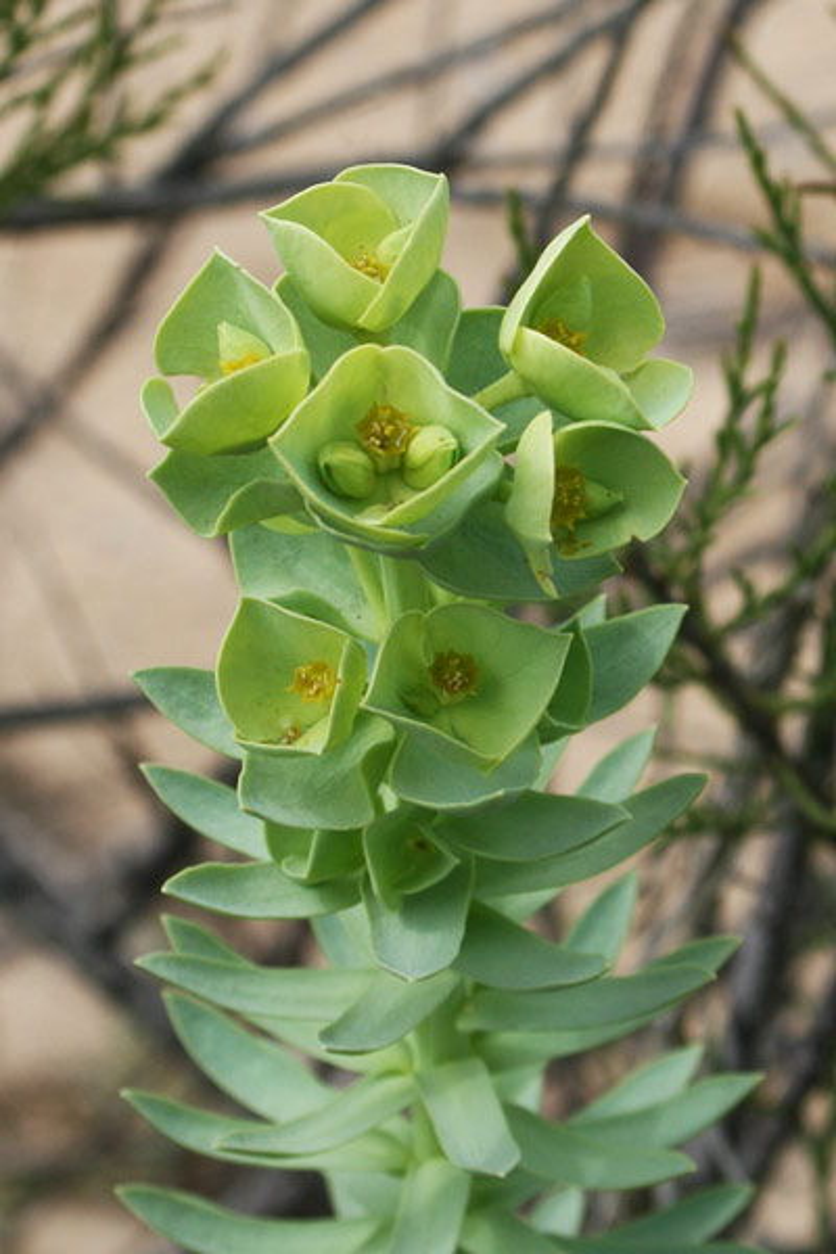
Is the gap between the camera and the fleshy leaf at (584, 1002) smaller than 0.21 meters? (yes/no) Yes.
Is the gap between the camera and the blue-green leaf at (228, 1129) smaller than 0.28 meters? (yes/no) Yes.
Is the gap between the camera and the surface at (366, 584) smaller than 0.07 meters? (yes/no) No.
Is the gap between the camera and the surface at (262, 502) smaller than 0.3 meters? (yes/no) Yes.
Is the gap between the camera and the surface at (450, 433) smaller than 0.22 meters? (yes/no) Yes.
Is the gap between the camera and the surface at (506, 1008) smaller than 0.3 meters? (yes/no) Yes.
